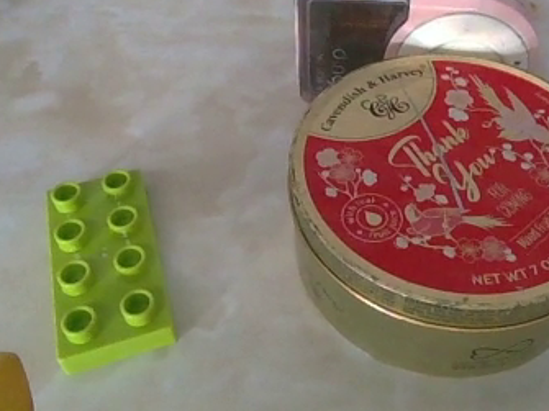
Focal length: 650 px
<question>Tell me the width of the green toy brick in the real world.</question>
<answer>31 millimetres</answer>
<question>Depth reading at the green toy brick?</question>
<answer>184 millimetres</answer>
